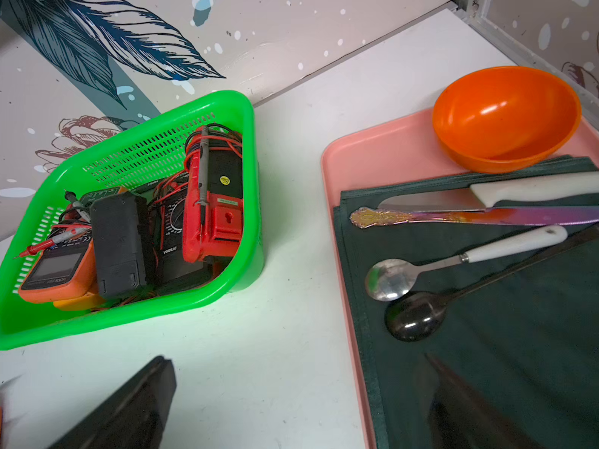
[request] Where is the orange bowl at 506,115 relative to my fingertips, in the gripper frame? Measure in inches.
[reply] right: 8.5 inches, up: 2.5 inches and forward: 8.6 inches
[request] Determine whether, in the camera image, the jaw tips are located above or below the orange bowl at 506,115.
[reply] below
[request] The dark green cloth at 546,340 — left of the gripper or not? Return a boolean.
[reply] false
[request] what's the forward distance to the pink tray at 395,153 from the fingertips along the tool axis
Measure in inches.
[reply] 10.5 inches
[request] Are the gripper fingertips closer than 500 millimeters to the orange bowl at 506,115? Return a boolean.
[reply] true
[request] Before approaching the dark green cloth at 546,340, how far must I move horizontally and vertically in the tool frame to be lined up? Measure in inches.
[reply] right: 7.8 inches and down: 3.0 inches
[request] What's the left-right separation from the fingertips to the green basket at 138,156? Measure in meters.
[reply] left: 0.246 meters
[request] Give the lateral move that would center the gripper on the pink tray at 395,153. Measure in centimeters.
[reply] right: 12.8 centimeters
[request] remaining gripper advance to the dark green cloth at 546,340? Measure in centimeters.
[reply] 7.9 centimeters
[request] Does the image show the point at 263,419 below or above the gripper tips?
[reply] below
